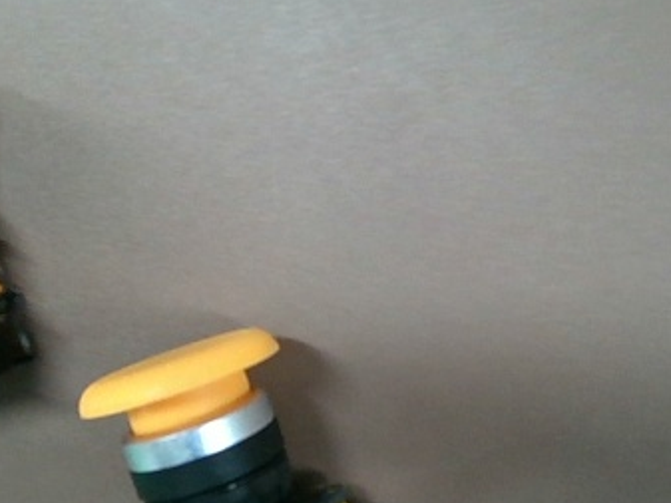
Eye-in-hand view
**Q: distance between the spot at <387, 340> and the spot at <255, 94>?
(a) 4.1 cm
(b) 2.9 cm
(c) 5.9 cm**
c

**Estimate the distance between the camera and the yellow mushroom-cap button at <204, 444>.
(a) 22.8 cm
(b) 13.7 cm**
b

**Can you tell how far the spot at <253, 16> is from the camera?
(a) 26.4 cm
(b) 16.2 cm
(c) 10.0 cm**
b

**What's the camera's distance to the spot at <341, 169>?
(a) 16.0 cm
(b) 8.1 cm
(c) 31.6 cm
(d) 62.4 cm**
a

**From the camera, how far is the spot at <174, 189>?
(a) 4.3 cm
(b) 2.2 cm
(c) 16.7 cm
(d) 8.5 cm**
c

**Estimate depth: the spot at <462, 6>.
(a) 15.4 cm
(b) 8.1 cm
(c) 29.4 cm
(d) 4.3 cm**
a

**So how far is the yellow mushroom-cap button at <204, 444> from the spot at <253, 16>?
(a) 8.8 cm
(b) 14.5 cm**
a

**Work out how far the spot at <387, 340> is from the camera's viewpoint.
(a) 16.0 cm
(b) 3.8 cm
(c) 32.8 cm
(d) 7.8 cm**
a

